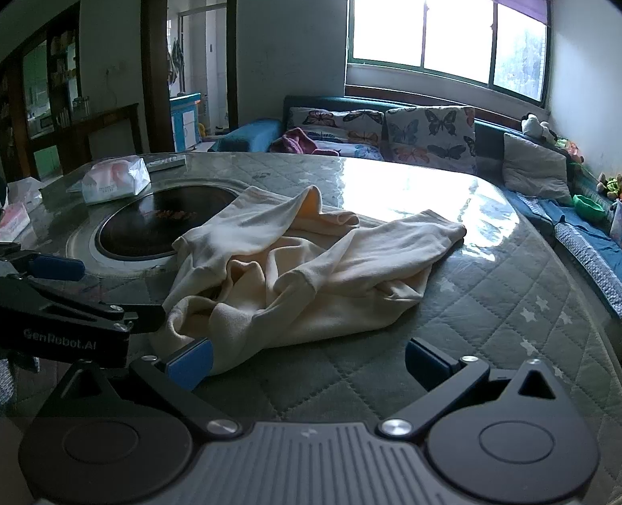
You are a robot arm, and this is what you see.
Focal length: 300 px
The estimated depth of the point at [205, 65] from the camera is 345.4 cm.
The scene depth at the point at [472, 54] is 204.7 cm.
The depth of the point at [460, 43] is 201.1 cm.
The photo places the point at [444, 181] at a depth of 57.4 cm.
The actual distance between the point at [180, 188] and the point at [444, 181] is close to 53.0 cm.
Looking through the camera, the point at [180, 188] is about 51.3 cm away.
